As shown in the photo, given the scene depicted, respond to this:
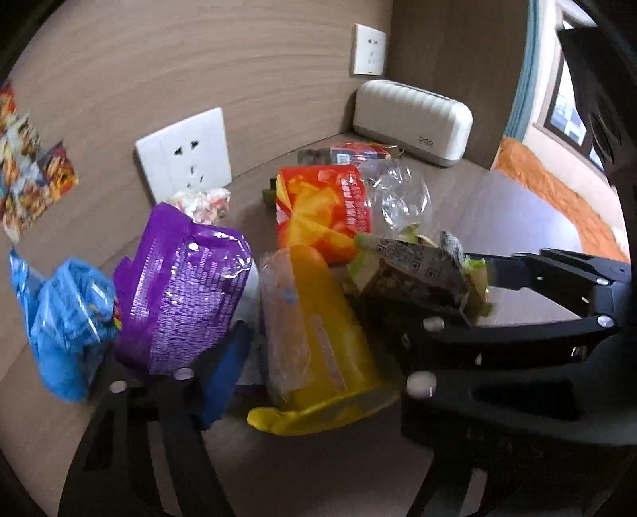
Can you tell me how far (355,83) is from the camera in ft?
0.971

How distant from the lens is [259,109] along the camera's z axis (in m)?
0.218

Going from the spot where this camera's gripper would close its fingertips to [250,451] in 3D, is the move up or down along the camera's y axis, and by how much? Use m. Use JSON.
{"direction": "down", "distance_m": 0.058}

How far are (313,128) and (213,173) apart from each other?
15.9cm

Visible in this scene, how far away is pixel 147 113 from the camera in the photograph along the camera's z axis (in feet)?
0.435

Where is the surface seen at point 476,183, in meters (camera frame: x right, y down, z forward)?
(0.223, -0.118, 0.281)

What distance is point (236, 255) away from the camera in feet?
0.379

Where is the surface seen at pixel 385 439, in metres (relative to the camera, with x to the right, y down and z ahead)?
(0.034, 0.089, 0.100)

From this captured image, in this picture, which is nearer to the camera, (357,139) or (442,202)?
(442,202)

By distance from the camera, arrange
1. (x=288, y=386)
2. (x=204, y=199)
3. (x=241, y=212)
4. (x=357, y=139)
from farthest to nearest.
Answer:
(x=357, y=139), (x=241, y=212), (x=204, y=199), (x=288, y=386)

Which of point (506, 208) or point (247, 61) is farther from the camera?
point (506, 208)

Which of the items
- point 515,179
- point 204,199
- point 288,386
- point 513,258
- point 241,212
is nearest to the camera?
point 288,386

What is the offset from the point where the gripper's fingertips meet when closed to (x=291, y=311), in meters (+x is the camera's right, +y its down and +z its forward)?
(-0.011, -0.016, -0.032)

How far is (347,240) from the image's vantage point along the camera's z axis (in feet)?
0.485

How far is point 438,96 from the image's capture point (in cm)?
26.5

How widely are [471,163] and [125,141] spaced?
1.511 feet

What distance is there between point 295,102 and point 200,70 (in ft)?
0.428

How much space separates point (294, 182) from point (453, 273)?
0.110m

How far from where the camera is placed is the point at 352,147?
0.198 m

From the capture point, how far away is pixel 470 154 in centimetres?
32.5

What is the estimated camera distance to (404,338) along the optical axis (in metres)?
0.074

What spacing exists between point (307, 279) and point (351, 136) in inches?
12.41

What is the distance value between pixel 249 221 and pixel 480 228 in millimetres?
228

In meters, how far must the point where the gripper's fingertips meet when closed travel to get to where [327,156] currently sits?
0.140

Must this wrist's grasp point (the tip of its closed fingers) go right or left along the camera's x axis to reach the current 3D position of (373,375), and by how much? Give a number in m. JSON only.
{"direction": "right", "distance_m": 0.019}

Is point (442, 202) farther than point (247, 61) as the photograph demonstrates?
Yes

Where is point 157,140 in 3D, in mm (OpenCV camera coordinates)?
(-132, -102, 149)
